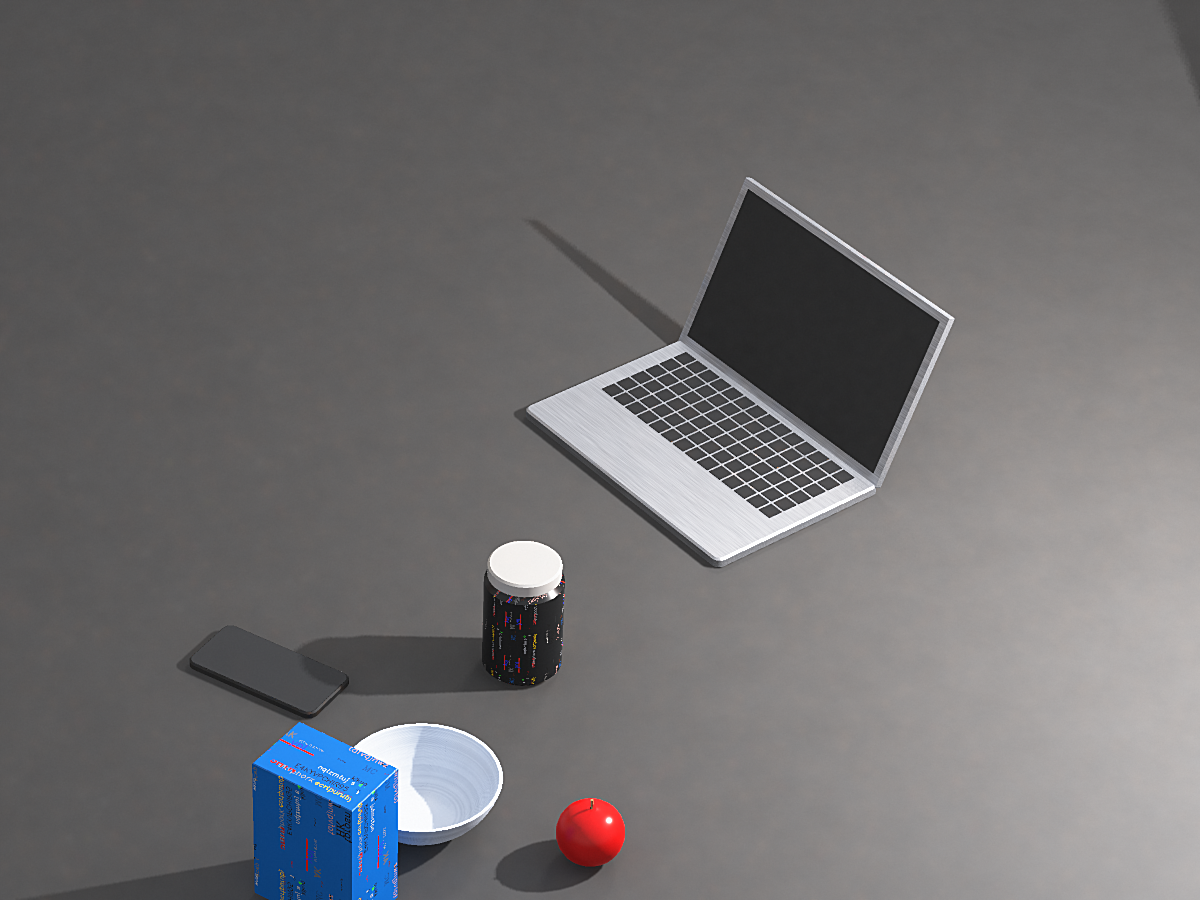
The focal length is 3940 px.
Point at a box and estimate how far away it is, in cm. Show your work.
Position in the image: (324, 821)
Edge pixels: (253, 811), (397, 811)
Apparent size = 397 - 253 = 144 px
Real size ≈ 12.3 cm
Distance from the camera = focal length * real size / apparent size = 3940 * 12.3 / 144 = 336.5 cm
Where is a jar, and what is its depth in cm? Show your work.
Position in the image: (523, 613)
Edge pixels: (521, 685), (525, 541)
Apparent size = sqrt((525 - 521)^2 + (685 - 541)^2) = 144 px
Real size ≈ 13.5 cm
Distance from the camera = focal length * real size / apparent size = 3940 * 13.5 / 144 = 369.4 cm
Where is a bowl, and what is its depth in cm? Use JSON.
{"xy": [437, 779], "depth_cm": 352.4}
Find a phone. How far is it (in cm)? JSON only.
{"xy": [269, 671], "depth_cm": 363.6}
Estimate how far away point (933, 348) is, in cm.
384.2
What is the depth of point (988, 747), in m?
3.60
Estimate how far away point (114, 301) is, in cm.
411.7
